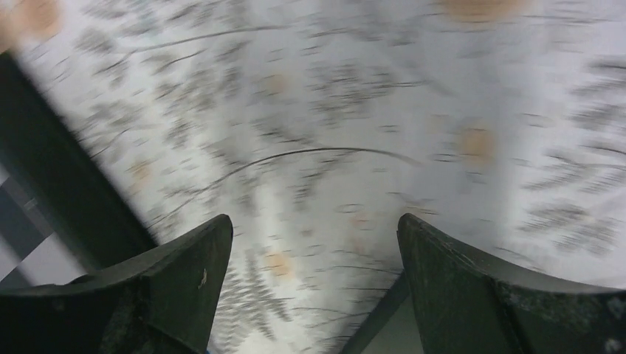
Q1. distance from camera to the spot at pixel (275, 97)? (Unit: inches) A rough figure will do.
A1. Somewhere near 6 inches.

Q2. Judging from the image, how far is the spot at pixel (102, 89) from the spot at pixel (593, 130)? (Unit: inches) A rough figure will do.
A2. They're about 9 inches apart.

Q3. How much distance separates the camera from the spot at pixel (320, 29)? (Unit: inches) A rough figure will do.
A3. Somewhere near 5 inches.

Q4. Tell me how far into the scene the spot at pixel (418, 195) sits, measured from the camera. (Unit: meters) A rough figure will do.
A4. Its depth is about 0.15 meters.

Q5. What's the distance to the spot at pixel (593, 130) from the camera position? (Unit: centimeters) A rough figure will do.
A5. 12 centimeters or so.

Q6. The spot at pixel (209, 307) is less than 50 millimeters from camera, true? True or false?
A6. False.

